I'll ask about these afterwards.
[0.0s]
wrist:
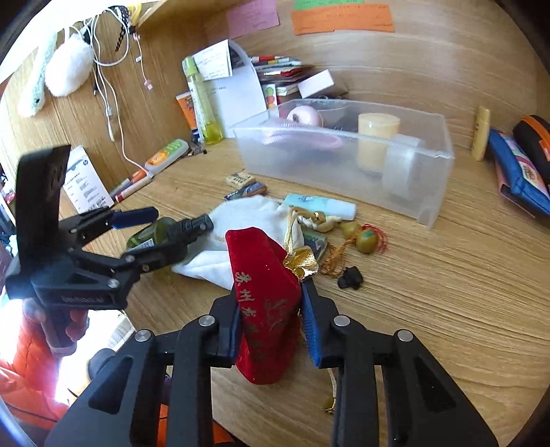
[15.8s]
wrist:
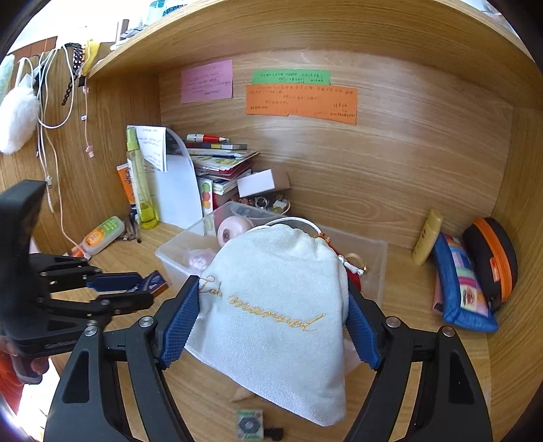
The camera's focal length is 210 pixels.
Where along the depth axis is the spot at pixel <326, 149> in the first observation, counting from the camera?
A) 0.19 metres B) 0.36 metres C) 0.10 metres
A) 0.19 metres

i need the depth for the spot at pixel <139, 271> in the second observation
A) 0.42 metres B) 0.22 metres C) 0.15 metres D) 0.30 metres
D) 0.30 metres

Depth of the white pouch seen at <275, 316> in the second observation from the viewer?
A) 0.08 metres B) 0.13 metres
A) 0.08 metres

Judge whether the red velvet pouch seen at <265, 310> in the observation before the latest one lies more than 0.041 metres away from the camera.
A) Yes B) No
A) Yes

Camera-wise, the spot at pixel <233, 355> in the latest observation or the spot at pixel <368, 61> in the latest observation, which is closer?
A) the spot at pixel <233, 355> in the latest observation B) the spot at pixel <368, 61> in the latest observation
A) the spot at pixel <233, 355> in the latest observation

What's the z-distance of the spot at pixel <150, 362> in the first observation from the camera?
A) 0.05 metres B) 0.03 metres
A) 0.05 metres

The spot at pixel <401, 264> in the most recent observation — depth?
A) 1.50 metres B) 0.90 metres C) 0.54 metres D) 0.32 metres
D) 0.32 metres

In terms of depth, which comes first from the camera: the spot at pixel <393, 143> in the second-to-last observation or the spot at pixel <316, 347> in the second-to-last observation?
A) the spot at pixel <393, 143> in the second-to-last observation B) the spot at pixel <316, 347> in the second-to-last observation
B) the spot at pixel <316, 347> in the second-to-last observation

